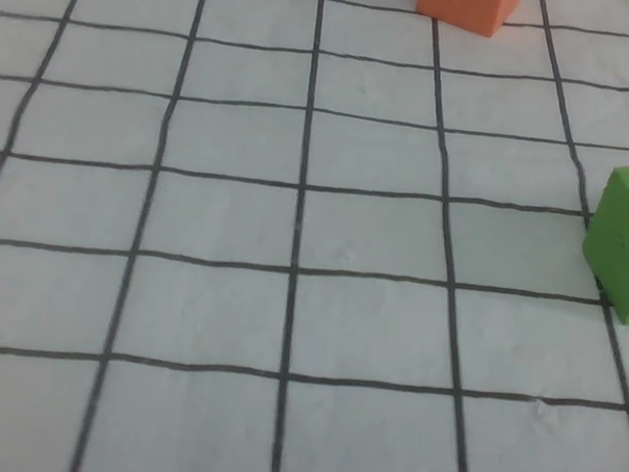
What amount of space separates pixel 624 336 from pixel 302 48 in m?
0.182

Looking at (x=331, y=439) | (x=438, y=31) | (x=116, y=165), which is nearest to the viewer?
(x=331, y=439)

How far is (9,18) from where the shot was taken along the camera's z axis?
1.271 feet

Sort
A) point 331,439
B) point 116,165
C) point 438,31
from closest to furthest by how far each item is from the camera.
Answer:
point 331,439
point 116,165
point 438,31

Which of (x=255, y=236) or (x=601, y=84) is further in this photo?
(x=601, y=84)

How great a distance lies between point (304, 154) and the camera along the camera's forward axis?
1.121 ft

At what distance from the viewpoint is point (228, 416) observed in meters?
0.255

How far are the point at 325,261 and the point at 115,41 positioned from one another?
14.5 cm

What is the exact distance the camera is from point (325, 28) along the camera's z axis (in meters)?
0.405

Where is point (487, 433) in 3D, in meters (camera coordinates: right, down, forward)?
(0.048, 0.055, 0.258)

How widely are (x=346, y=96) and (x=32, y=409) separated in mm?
179

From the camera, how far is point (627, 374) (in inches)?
10.92

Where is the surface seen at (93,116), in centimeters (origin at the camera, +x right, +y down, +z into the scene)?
(-8.0, -4.3, 34.6)

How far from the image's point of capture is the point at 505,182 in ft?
1.117

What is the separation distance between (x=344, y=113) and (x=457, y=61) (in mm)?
65

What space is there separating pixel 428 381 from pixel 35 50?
0.209m

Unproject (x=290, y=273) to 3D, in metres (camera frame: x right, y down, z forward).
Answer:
(-0.008, 0.012, 0.296)

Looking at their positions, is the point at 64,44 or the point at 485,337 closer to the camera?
the point at 485,337

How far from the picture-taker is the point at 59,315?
0.907 ft

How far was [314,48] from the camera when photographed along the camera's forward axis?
0.394 m

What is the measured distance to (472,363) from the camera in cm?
27.6

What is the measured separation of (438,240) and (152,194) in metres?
0.097

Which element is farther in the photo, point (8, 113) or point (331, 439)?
point (8, 113)
